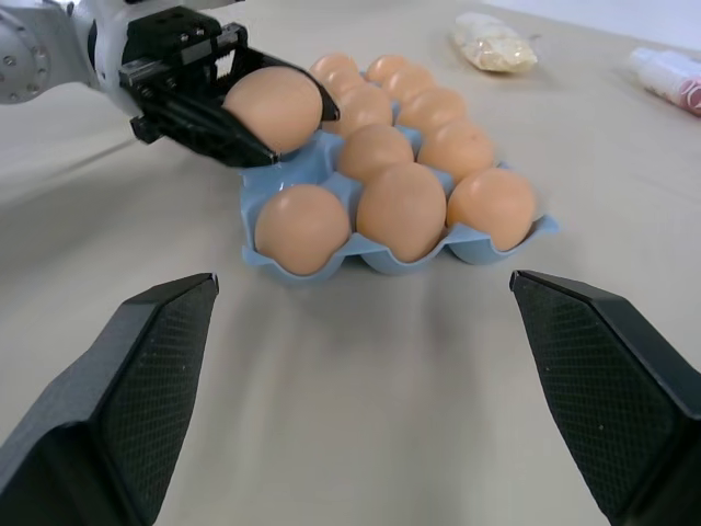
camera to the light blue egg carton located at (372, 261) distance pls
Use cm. Approximately 20.1 centimeters
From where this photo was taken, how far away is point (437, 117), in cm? Approximately 27.6 centimeters
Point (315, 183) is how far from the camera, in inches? Approximately 9.6 inches
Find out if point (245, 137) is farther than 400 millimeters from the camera No
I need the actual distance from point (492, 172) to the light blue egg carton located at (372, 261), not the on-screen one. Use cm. Approximately 7.5 centimeters
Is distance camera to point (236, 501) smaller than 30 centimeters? Yes
